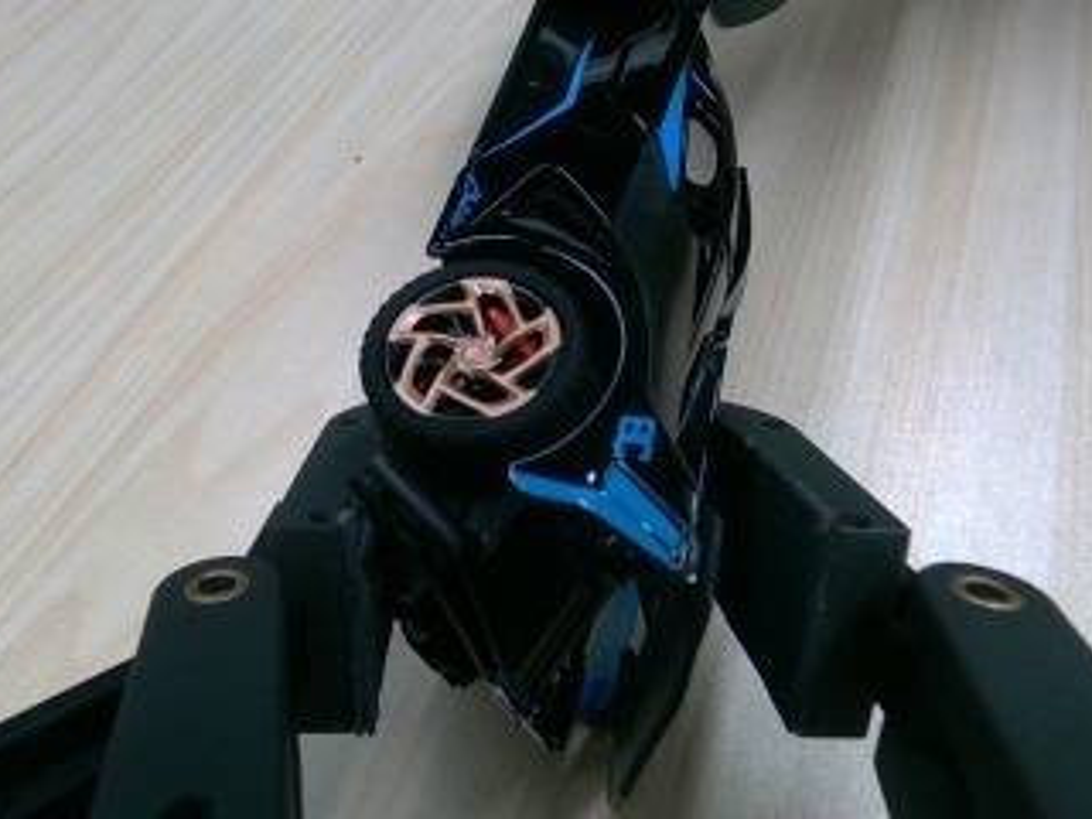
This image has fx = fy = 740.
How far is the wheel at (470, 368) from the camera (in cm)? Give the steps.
Physical size ≈ 2.3 cm
Endpoints: (379, 420), (578, 307)
Size in the image = sqrt((578 - 379)^2 + (420 - 307)^2) = 229 px
Distance = focal length * physical size / size in the image = 740 * 2.3 / 229 = 7.4 cm
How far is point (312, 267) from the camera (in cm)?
17.0
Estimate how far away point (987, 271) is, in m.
0.147
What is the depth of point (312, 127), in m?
0.198
